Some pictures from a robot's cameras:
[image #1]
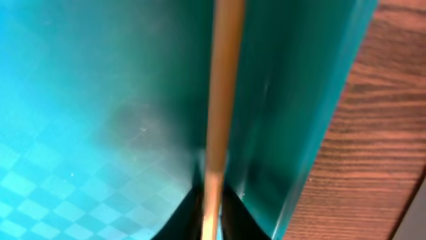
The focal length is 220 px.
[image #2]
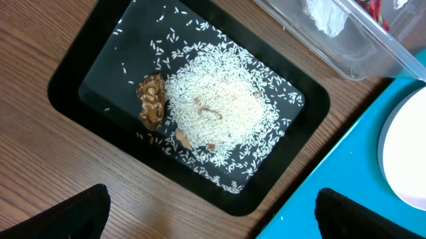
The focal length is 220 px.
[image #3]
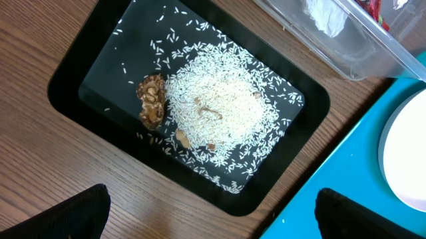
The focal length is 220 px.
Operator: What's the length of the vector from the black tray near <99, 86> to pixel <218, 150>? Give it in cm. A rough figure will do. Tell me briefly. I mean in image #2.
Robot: approx 17 cm
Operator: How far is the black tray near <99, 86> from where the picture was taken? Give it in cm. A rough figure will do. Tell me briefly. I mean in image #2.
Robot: Depth: 26 cm.
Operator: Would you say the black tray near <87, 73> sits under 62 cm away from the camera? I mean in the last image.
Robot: yes
